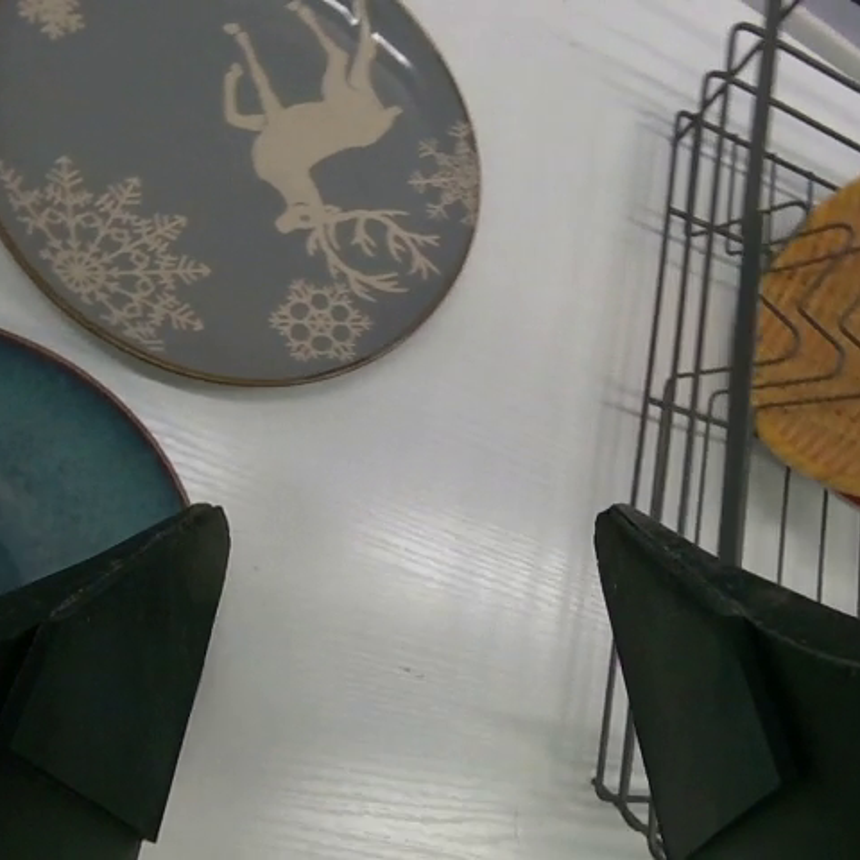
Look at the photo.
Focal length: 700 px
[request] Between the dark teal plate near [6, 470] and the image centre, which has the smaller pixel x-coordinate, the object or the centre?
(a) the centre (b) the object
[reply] (b) the object
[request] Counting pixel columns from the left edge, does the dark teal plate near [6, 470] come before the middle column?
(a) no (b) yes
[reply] (b) yes
